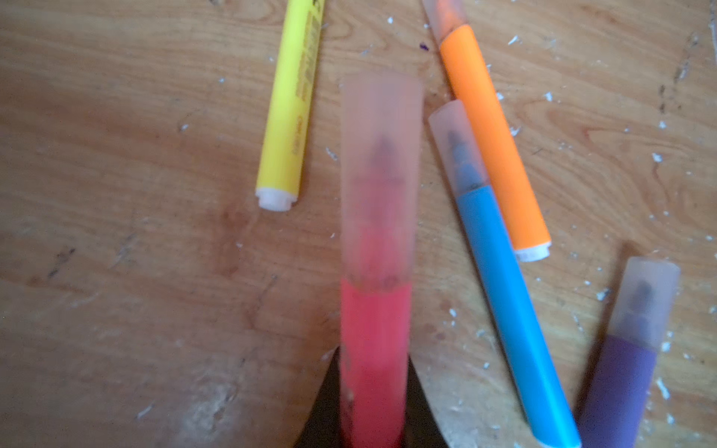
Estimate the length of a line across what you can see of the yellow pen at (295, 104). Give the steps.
True span ≈ 1.5 cm
Edge pixels: (270, 101), (310, 107)
Span in the image = √((310 − 270)² + (107 − 101)²) = 40 px
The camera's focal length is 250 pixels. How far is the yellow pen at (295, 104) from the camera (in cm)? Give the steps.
Depth = focal length × true span ÷ span in the image = 250 × 1.5 ÷ 40 = 9.4 cm
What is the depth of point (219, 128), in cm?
10.5
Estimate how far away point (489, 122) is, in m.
0.108
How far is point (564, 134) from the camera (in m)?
0.126
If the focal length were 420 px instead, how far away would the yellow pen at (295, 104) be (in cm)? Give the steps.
Depth = focal length × true span ÷ span in the image = 420 × 1.5 ÷ 40 = 15.8 cm
